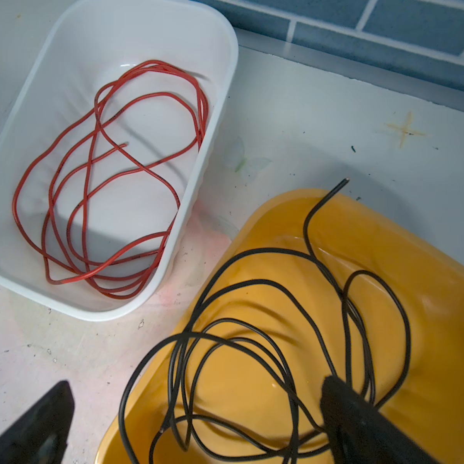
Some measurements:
[request] How much left-right adjustment before the fingers are lined up with the yellow tub at [459, 321]?
a. left: 17.3 centimetres
b. right: 17.3 centimetres
[reply] b
